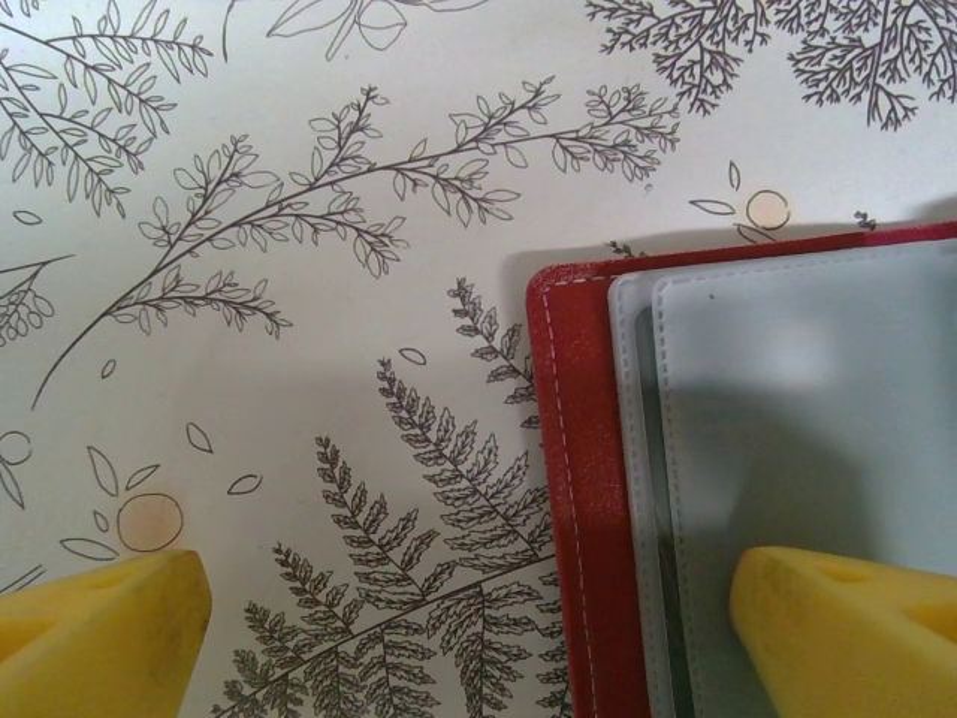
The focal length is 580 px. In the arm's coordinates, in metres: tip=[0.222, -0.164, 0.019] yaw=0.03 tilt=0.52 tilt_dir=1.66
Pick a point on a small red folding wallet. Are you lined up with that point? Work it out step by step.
Small red folding wallet: pixel (570, 328)
Going straight down, the gripper lands at: (496, 557)
Gap right in the picture ≈ 0.013 m
Gap up in the picture ≈ 0.040 m
Picture right, in the arm's axes = (cos(yaw), sin(yaw)) = (cos(0.03), sin(0.03)) = (1.000, 0.030)
Picture up, in the arm's axes = (-sin(yaw), cos(yaw)) = (-0.030, 1.000)
Move = gap right × picture right + gap up × picture up = 0.013 × (1.000, 0.030) + 0.040 × (-0.030, 1.000) = (0.012, 0.040) m
Target = tip + move = (0.222, -0.164) + (0.012, 0.040) = (0.234, -0.124) m
Distance to move = √(0.012² + 0.040²) = 0.042 m
Lined up (within 0.02 m)? 0.042 ≥ 0.02, so no
